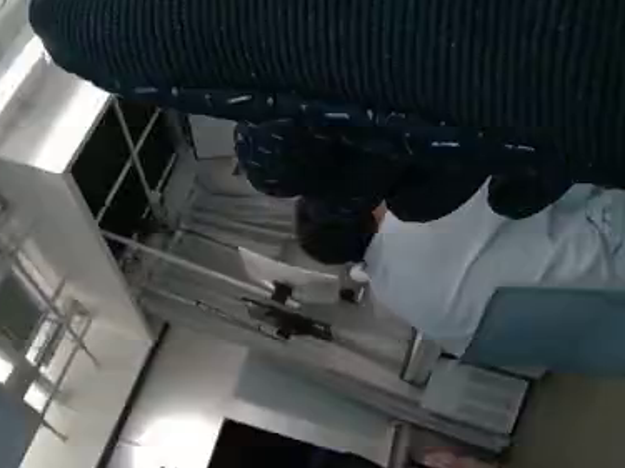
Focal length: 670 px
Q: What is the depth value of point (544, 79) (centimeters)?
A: 7.2 cm
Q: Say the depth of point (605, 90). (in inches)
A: 2.8 in
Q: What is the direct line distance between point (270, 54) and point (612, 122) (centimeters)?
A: 4.0 cm
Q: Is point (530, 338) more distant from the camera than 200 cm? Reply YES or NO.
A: NO
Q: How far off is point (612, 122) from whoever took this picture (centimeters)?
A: 7.2 cm
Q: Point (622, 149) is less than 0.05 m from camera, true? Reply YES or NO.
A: NO
